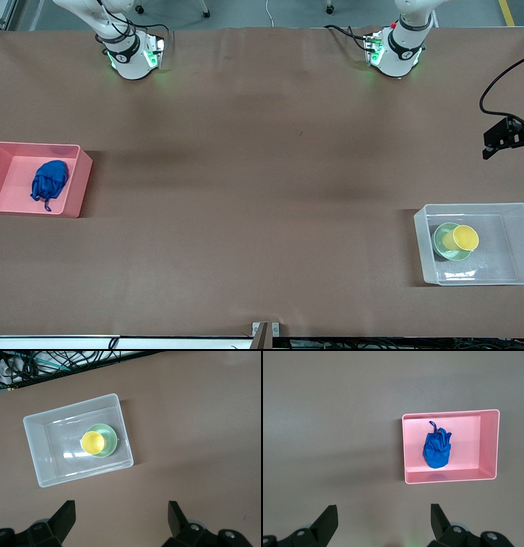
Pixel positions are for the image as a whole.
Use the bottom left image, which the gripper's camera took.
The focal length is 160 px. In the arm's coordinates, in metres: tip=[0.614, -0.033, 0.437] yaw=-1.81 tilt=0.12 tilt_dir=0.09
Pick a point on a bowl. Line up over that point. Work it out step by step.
Bowl: at (108, 434)
Where the gripper would land: (133, 470)
Error right in the image ≈ -0.092 m
Error up in the image ≈ 0.134 m
Image right, in the arm's axes = (cos(yaw), sin(yaw)) = (cos(-1.81), sin(-1.81)) = (-0.237, -0.972)
Image up, in the arm's axes = (-sin(yaw), cos(yaw)) = (0.972, -0.237)
Move = error right × image right + error up × image up = -0.092 × (-0.237, -0.972) + 0.134 × (0.972, -0.237) = (0.152, 0.058) m
New position = tip + move = (0.614, -0.033) + (0.152, 0.058) = (0.766, 0.025) m
Distance to move = √(0.152² + 0.058²) = 0.163 m
Already lined up (within 0.02 m)? 0.163 ≥ 0.02, so no
